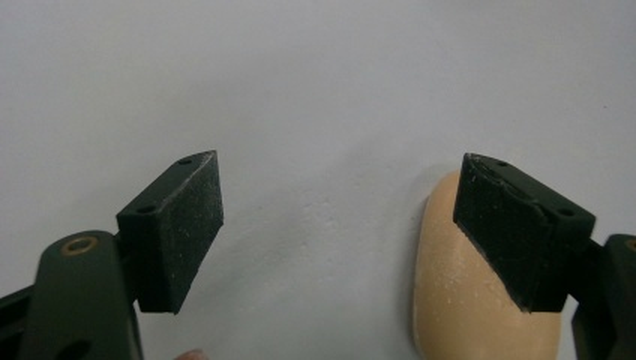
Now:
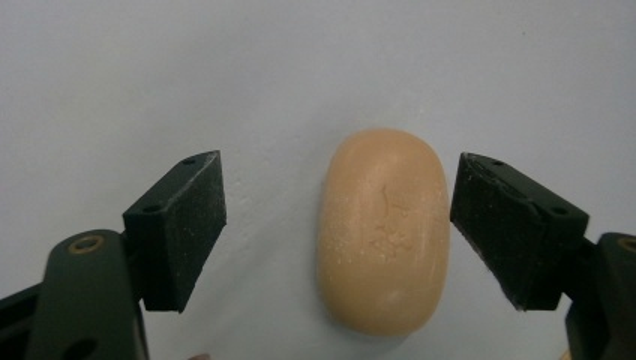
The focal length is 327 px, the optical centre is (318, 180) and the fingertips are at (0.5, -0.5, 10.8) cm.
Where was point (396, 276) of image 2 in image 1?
[518, 328]
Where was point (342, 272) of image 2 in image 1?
[453, 313]
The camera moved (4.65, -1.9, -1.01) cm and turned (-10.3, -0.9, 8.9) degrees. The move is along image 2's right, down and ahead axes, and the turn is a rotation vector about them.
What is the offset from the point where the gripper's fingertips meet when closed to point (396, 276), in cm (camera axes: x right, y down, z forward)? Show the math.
Same point in image 1: (518, 328)
Lens distortion: small
Corrected for the turn = (518, 328) rotated by (10.3, 0.9, -8.9) degrees = (529, 232)
Shift in x = 529 - 396 = 133 px
Pixels from centre = 529 - 318 = 211 px
Depth = (focal length * move right - pixels from centre * move ahead) / shift = (327 * 4.65 - 211 * (-1.01)) / 133 = (1520.55 - (-213.11)) / 133 = 1733.66 / 133 = 13.0 cm
Right of the camera = (x - centre x) * depth / focal length = (396 - 318) * 13.0 / 327 = 3.1 cm
Down from the camera = (y - centre y) * depth / focal length = (276 - 180) * 13.0 / 327 = 3.8 cm
Offset = (right, down, depth) - fingertips = (3.1, 3.8, 13.0) - (0.5, -0.5, 10.8) = (2.6, 4.3, 2.2) cm
If I closed now, would that point be between the fingertips? no
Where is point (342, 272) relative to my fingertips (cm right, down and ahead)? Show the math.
Same point in image 1: (453, 313)
Lens distortion: small
Corrected for the turn = (453, 313) rotated by (10.3, 0.9, -8.9) degrees = (466, 228)
Shift in x = 466 - 342 = 124 px
Pixels from centre = 466 - 318 = 148 px
Depth = (focal length * move right - pixels from centre * move ahead) / shift = (327 * 4.65 - 148 * (-1.01)) / 124 = (1520.55 - (-149.48)) / 124 = 1670.03 / 124 = 13.5 cm
Right of the camera = (x - centre x) * depth / focal length = (342 - 318) * 13.5 / 327 = 1.0 cm
Down from the camera = (y - centre y) * depth / focal length = (272 - 180) * 13.5 / 327 = 3.8 cm
Offset = (right, down, depth) - fingertips = (1.0, 3.8, 13.5) - (0.5, -0.5, 10.8) = (0.5, 4.3, 2.7) cm
If I closed now, would that point be between the fingertips? no
